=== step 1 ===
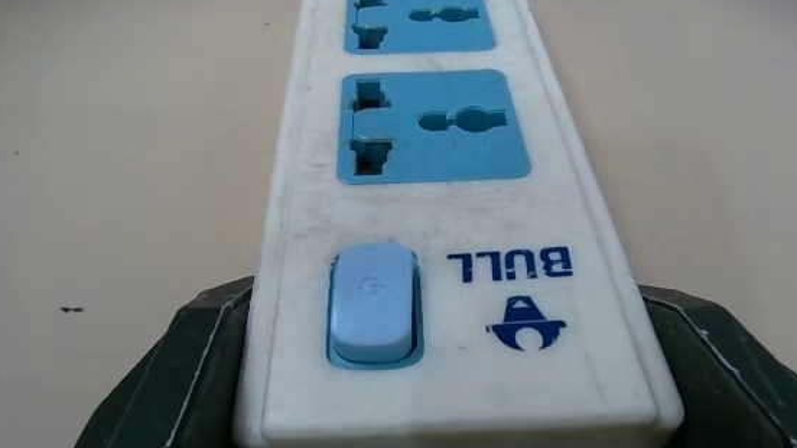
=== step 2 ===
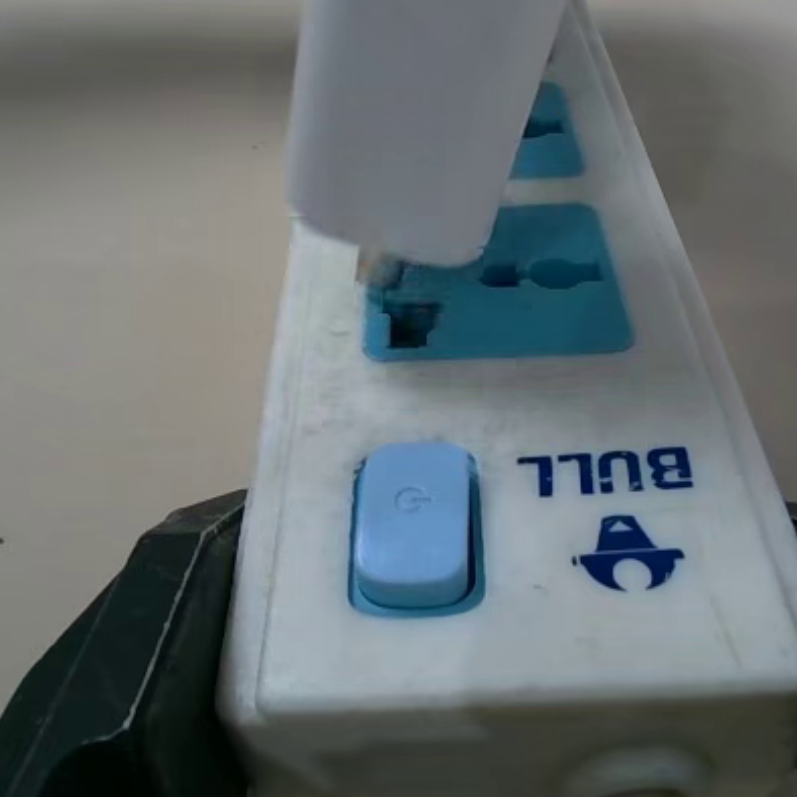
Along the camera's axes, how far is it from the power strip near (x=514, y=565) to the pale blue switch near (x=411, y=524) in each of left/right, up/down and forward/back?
Left by 0.9 cm, up by 0.4 cm, forward by 0.0 cm
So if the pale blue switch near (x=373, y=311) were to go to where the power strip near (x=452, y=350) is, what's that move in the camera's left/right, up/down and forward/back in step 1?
Right by 1.0 cm, down by 0.5 cm, back by 0.1 cm
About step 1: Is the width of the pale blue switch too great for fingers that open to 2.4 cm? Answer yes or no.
No
